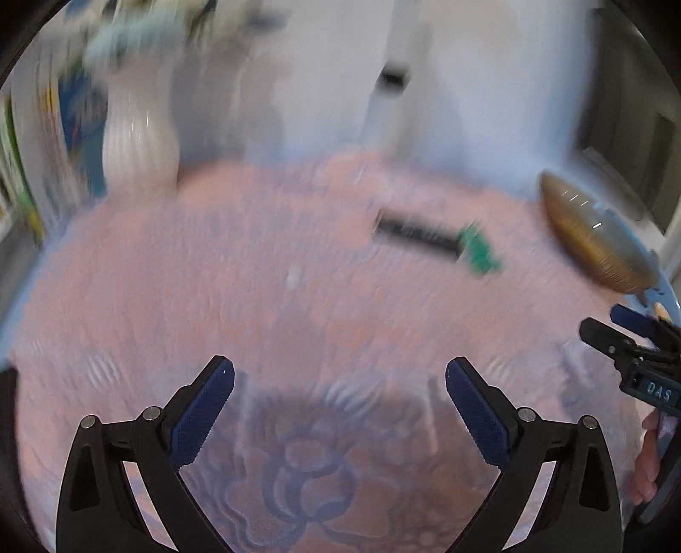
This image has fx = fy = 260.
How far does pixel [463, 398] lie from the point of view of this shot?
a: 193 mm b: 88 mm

b

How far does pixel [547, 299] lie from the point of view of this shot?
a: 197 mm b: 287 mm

a

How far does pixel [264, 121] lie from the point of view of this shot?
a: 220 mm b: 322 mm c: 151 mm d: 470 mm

b

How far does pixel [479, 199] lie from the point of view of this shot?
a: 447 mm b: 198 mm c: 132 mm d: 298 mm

d

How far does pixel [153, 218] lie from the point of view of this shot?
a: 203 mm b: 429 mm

a

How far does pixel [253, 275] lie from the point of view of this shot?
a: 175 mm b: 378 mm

a

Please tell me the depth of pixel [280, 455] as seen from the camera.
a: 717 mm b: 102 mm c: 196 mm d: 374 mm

b

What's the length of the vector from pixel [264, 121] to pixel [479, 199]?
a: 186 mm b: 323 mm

b

